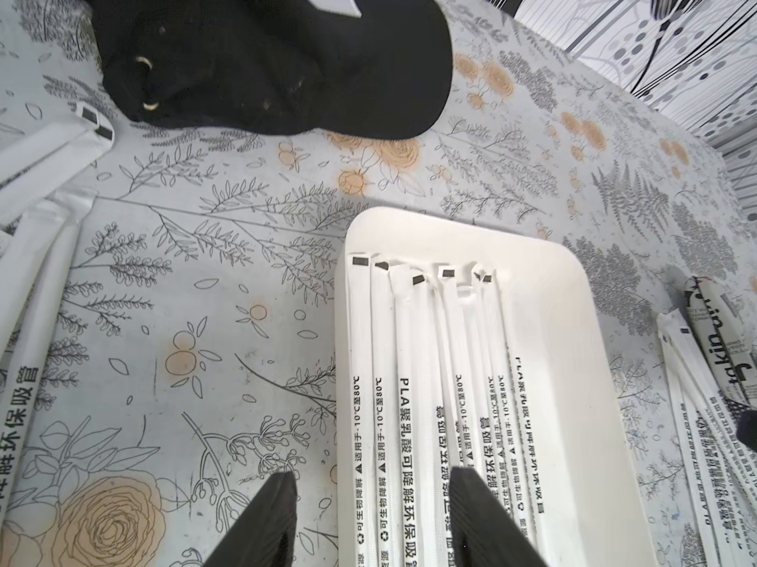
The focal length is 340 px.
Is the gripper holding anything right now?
No, its fingers are apart and don't appear to be gripping anything.
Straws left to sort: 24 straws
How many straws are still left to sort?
There are 24 straws left to sort.
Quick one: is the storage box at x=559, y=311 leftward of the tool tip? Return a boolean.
False
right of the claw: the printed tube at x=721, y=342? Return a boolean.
True
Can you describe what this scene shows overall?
A white tray with rounded corners sits on a table and holds several slim, paper-wrapped straws. More wrapped straws lie to the left and right, and a black cap is at the top. Two dark gripper fingers reach in from the bottom edge.
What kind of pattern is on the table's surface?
It has a botanical pattern of dark leafy sprigs and orange-tan flowers on a pale background.
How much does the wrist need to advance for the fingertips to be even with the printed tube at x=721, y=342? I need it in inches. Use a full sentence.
For the fingertips to be even with the printed tube at x=721, y=342, the arm must advance 8.4 inches.
